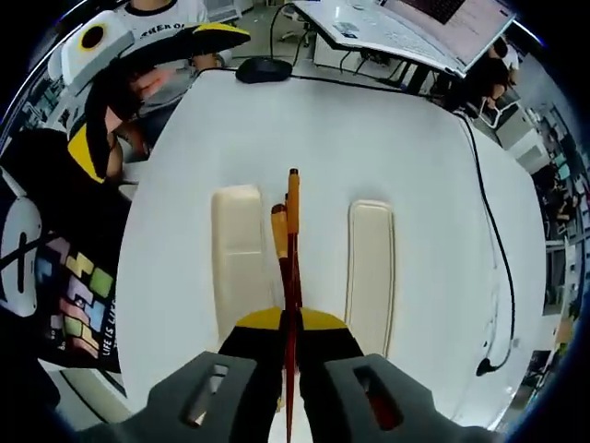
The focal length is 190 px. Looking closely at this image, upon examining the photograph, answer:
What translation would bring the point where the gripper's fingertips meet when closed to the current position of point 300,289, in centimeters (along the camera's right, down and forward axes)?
(-0.3, 1.0, 4.8)

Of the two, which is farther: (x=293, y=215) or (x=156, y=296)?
(x=156, y=296)

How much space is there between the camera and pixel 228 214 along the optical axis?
0.653 feet

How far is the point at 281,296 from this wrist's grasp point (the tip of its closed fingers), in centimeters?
5.8

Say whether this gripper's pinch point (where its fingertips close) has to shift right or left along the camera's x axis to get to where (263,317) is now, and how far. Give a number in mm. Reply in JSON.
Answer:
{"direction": "left", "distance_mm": 26}

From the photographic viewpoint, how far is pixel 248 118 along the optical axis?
24.4 cm

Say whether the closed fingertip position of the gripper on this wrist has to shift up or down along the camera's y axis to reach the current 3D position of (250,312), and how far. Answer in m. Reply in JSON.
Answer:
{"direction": "down", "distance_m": 0.034}

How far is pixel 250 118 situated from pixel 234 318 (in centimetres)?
25.2

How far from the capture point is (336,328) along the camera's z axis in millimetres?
79

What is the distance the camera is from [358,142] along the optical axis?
0.775ft

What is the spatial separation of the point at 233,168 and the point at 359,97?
0.24 meters

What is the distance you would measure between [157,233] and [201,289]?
90 mm

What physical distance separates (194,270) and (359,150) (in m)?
0.24

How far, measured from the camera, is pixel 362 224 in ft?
0.66

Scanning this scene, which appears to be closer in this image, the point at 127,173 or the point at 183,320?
the point at 183,320

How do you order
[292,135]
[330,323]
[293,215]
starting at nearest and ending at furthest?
[330,323] → [293,215] → [292,135]

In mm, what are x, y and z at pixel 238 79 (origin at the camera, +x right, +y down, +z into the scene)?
(-98, -255, 277)

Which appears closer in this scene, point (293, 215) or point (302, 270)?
point (293, 215)

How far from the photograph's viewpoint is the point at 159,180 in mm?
214

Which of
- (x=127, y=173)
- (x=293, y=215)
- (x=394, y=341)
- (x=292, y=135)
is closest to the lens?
(x=293, y=215)

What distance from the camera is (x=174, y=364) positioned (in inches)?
5.83

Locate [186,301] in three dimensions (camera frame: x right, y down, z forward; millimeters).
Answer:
(-113, 87, 173)

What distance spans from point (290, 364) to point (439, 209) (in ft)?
0.84

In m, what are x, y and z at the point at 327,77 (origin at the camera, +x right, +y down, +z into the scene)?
(0.065, -0.262, 0.284)

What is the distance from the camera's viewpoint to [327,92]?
0.27m

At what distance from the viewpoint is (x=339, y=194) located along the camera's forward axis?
0.21m

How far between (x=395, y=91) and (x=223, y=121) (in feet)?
1.08
